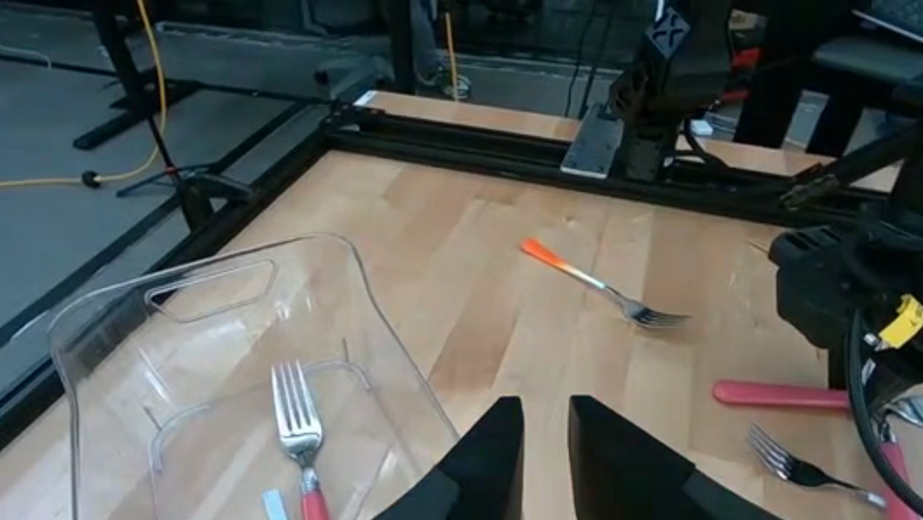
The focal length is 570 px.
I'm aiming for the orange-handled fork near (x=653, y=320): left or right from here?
right
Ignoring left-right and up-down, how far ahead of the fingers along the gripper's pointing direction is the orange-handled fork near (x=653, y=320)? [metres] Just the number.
0.339
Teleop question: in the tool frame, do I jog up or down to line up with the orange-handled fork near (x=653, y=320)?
down
